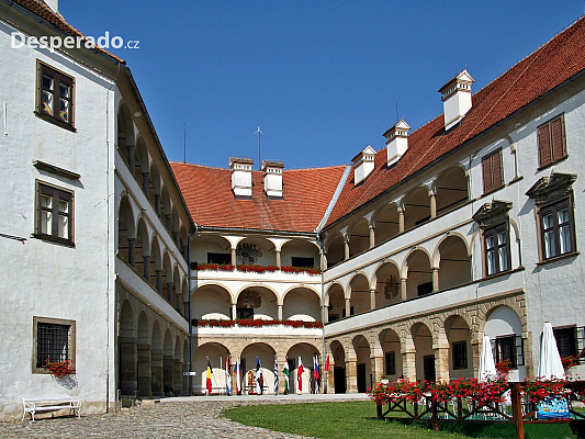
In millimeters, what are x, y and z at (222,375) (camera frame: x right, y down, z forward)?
(-3896, 8674, 42867)

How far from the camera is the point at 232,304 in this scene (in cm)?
4234

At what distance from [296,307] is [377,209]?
10599mm

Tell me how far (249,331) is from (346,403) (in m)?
16.7

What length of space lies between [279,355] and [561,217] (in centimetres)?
2176

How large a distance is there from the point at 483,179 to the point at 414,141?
10532 mm

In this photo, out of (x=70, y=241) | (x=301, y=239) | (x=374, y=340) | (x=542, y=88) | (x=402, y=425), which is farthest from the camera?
(x=301, y=239)

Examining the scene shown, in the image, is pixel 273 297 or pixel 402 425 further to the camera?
pixel 273 297

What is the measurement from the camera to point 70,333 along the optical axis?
1954 centimetres

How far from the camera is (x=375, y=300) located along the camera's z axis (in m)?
38.3

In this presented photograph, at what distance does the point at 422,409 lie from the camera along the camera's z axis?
19176 millimetres

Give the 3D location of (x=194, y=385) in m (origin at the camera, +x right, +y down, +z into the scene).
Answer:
(-5.28, 8.99, 41.79)

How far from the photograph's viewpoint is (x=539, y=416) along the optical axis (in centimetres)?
1425

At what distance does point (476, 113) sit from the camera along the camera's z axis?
3117cm

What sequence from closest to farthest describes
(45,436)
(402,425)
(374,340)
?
(45,436) → (402,425) → (374,340)

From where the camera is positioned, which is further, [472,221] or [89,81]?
[472,221]

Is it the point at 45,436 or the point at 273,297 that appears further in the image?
the point at 273,297

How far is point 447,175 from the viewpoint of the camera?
104ft

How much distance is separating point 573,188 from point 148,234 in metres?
14.6

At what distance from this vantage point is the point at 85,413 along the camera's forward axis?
19.4m

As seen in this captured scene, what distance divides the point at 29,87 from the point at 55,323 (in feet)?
19.5

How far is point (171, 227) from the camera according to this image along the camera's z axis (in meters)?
35.6

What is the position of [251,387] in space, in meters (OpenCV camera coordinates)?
(-2.21, 9.19, 42.17)
